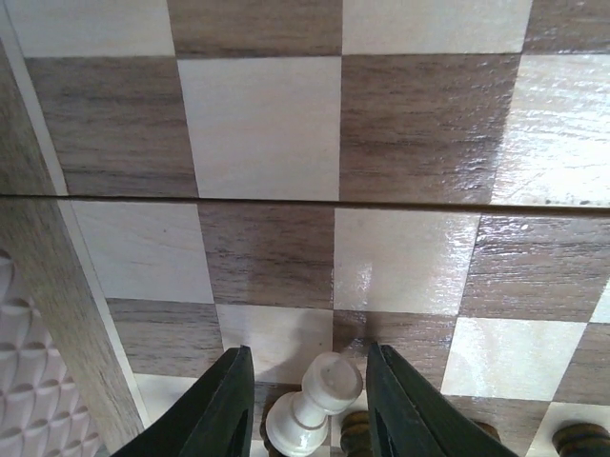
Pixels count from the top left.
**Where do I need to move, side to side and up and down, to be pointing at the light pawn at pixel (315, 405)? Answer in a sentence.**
For a straight-on approach to the light pawn at pixel (315, 405), shift the end effector 1 millimetre right and 8 millimetres down.

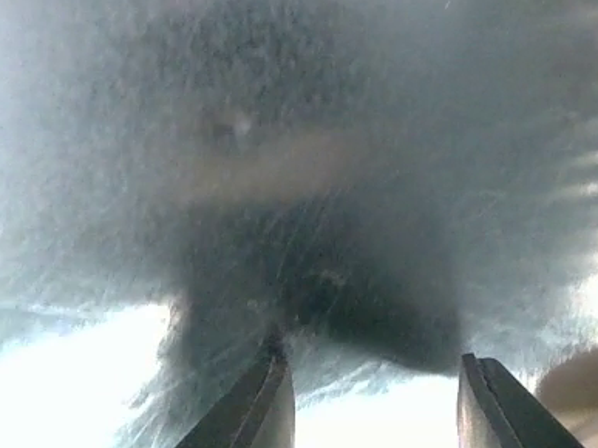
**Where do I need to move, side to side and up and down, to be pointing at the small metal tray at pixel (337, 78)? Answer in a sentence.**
For a straight-on approach to the small metal tray at pixel (337, 78), shift the end effector 6 millimetres left and 45 millimetres up.

